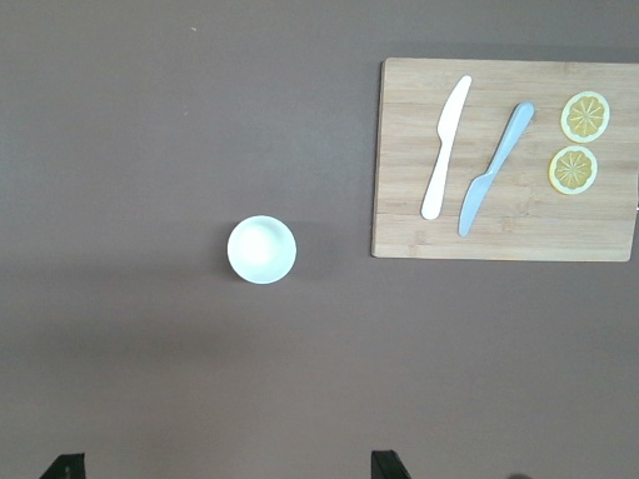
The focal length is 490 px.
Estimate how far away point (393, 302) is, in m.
0.635
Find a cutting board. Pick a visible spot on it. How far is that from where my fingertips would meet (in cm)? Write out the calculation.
Where the fingertips would meet: pixel (228, 459), depth ≈ 16.4 cm
Cutting board: pixel (533, 219), depth ≈ 60.8 cm
Ahead = object depth - fingertip depth = 60.8 - 16.4 = 44.4 cm
Right of the fingertips ≈ 35.6 cm
Down from the fingertips ≈ -14.1 cm
Total distance = √(ahead² + right² + down²) = √(44.4² + 35.6² + (-14.1)²) = 58.6 cm
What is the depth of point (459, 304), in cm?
63.6
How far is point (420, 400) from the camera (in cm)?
65.8
